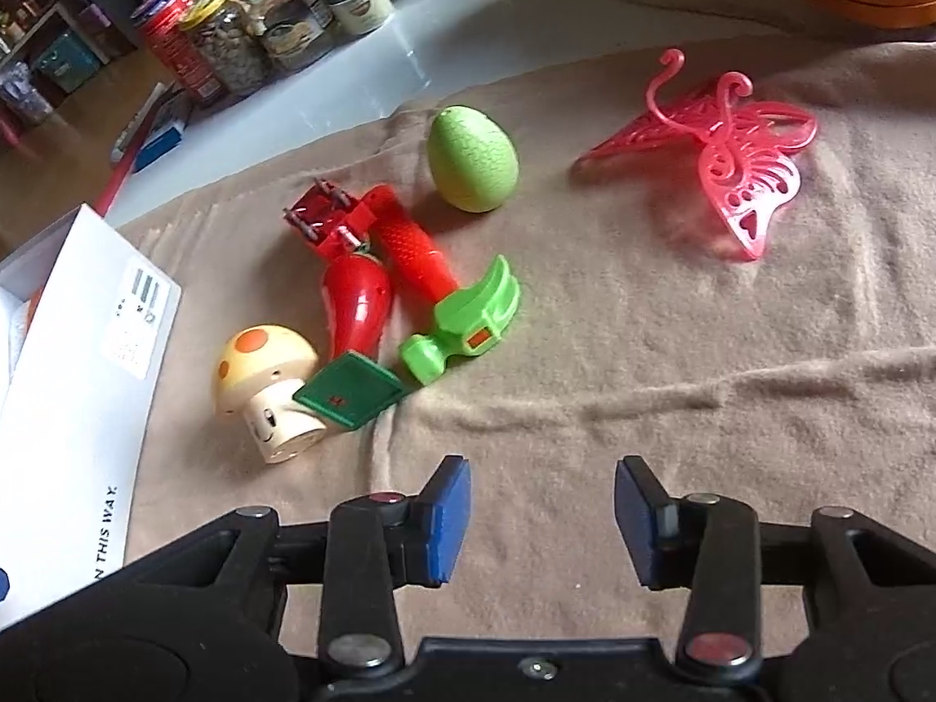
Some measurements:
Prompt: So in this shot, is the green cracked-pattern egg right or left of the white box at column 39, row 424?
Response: Right.

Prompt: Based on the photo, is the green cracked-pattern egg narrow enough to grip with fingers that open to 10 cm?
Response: Yes.

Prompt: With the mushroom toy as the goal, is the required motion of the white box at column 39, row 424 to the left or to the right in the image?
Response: Right.

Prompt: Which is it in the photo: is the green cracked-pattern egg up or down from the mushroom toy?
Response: Up.

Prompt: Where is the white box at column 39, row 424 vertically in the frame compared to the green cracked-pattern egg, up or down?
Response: Down.

